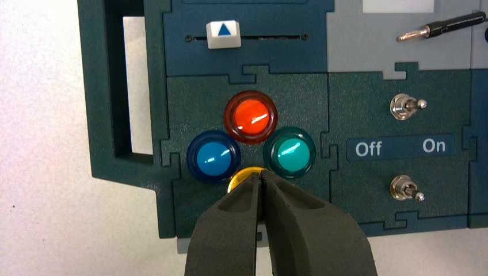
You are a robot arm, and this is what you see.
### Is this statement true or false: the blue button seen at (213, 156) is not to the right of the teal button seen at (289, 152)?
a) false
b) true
b

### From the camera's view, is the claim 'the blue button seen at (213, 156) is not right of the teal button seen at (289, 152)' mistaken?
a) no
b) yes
a

